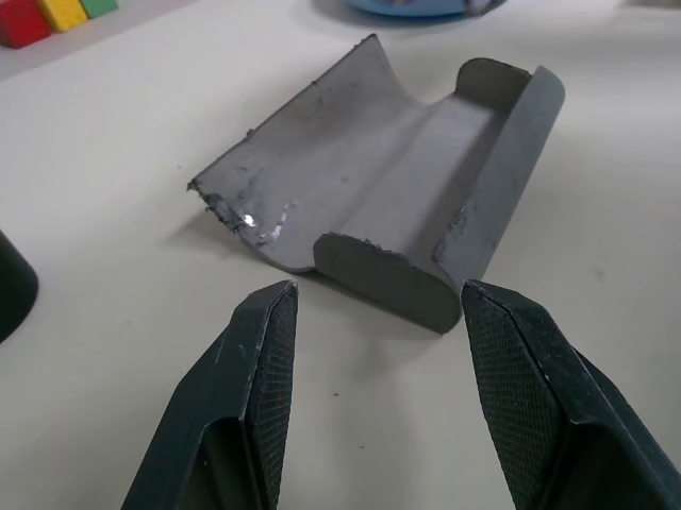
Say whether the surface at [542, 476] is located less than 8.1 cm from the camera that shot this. Yes.
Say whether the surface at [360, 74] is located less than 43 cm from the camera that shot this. Yes.
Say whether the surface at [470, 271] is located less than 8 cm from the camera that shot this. No.
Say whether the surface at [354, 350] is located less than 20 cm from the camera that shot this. Yes.
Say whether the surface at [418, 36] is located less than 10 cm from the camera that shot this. No.
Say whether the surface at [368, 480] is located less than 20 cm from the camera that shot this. Yes.
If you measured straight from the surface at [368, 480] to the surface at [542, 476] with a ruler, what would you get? 5.8 cm.
